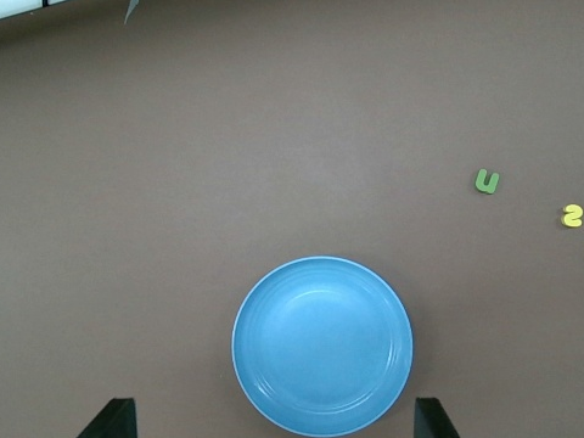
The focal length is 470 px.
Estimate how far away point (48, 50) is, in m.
0.561
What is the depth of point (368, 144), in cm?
54.1
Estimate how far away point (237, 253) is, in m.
0.545
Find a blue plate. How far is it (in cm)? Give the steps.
Location: (323, 342)
Edges: (232, 346), (411, 346)
Apparent size = 411 − 232 = 179 px
Physical size ≈ 19.8 cm
Distance from the camera = focal length × physical size ÷ apparent size = 470 × 19.8 ÷ 179 = 52.0 cm
